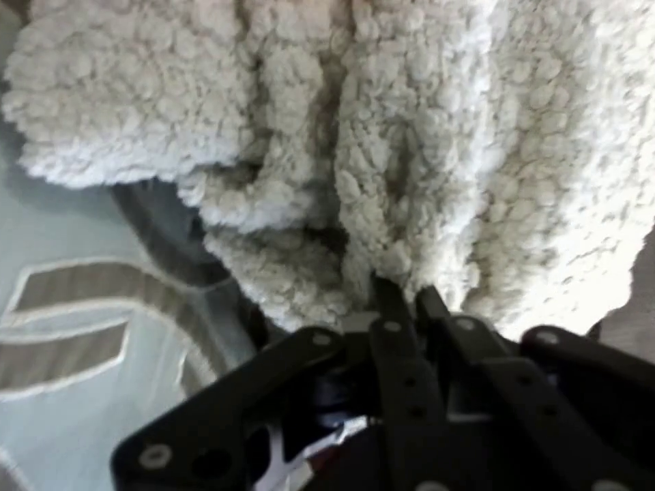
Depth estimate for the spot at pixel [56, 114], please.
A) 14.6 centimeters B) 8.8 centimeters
A) 14.6 centimeters
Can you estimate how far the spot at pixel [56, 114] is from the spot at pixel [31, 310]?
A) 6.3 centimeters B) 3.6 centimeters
A) 6.3 centimeters
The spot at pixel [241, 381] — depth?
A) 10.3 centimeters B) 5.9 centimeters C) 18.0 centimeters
A) 10.3 centimeters
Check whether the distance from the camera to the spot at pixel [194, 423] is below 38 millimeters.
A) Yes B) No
B) No
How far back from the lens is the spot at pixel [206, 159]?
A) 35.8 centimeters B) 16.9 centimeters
B) 16.9 centimeters
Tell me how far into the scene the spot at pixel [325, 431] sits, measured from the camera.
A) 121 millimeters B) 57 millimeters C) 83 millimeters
A) 121 millimeters
